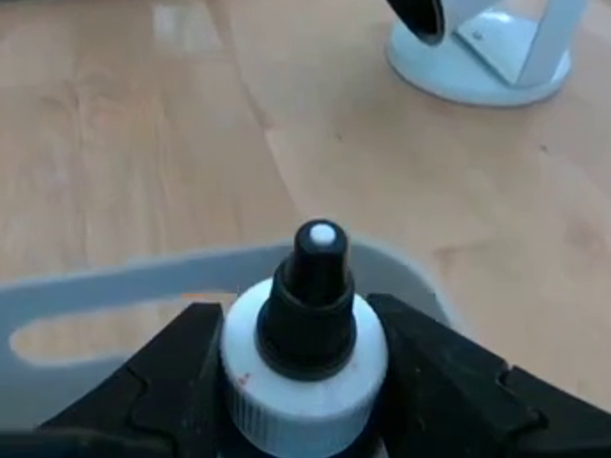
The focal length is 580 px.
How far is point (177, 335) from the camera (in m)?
0.086
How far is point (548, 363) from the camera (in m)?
0.202
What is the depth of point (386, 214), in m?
0.255
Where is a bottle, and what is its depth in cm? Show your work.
Location: (303, 361)
Edges: (224, 374), (381, 383)
Size in pixels = √((381 - 224)² + (383 - 374)²) = 157 px
Physical size ≈ 2.4 cm
Distance = focal length × physical size / size in pixels = 580 × 2.4 / 157 = 8.9 cm
